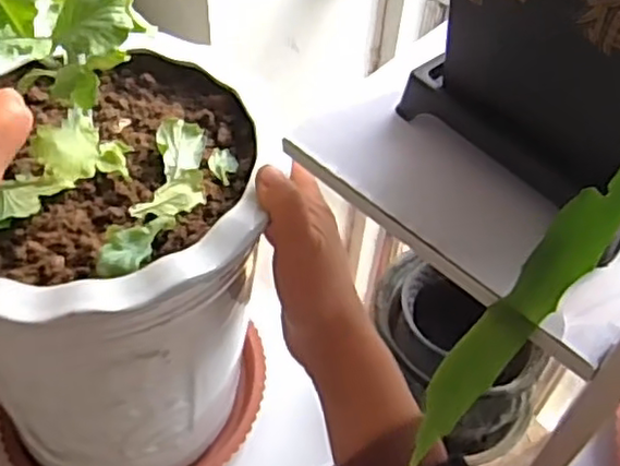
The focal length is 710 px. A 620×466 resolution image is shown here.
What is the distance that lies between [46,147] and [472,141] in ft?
0.723

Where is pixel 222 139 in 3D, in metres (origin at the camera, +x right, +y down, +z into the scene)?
(-0.057, -0.064, 0.468)

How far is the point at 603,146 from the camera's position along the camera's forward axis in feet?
1.023

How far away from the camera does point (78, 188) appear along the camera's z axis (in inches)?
16.97

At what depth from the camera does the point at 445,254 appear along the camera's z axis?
0.339m

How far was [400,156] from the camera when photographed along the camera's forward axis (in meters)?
0.374

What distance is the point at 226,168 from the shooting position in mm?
448

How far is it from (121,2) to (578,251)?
0.806 ft

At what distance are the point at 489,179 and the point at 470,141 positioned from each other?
2.6 cm

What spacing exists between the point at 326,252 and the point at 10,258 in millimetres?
172

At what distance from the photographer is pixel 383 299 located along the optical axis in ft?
2.076

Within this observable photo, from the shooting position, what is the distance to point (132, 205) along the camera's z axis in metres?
0.421

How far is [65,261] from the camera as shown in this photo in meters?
0.405

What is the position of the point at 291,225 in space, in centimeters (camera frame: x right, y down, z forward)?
(-1.0, -0.7, 40.3)

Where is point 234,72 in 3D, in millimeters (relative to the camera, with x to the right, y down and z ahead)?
(-75, -163, 696)

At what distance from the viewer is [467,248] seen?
334mm
